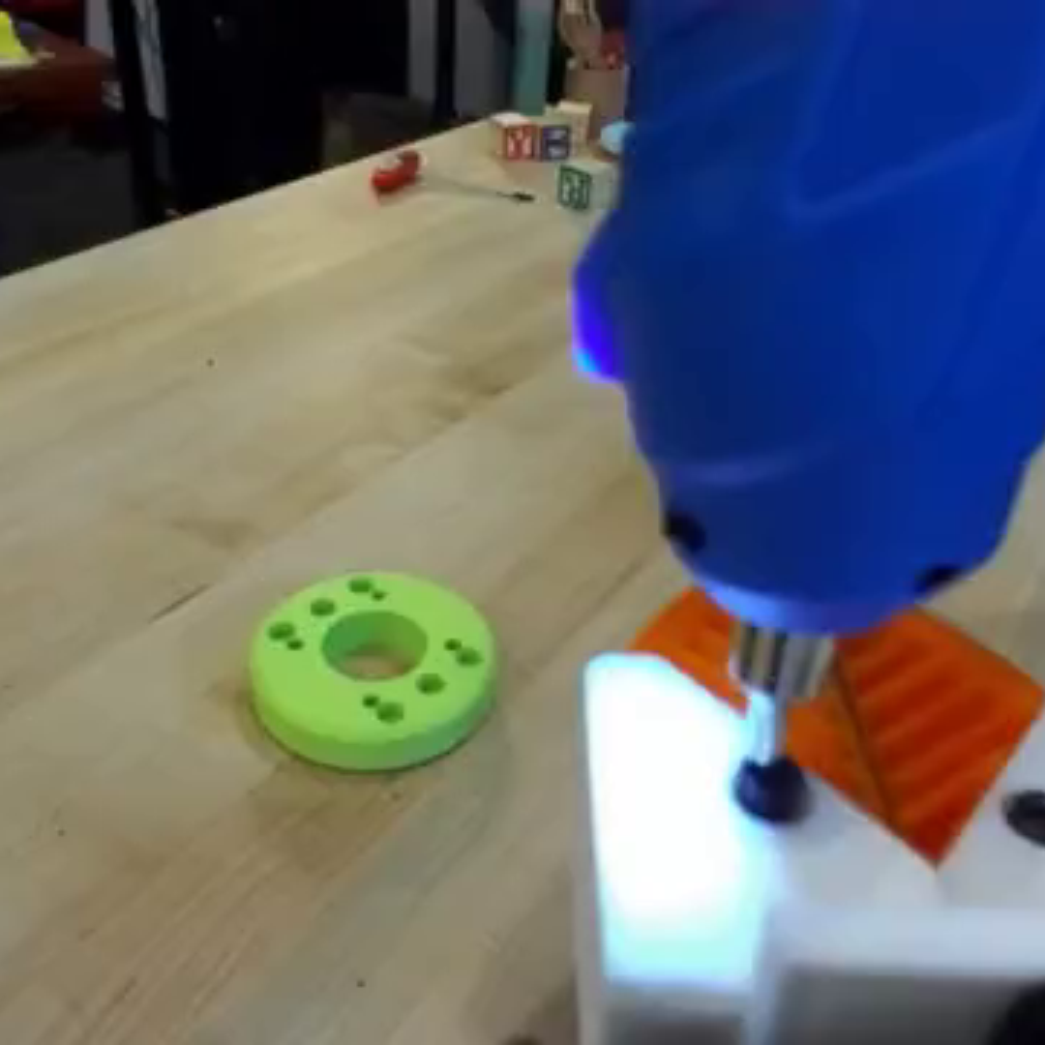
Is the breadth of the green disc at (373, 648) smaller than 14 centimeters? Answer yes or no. Yes
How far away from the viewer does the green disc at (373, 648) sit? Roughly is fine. 40 centimeters
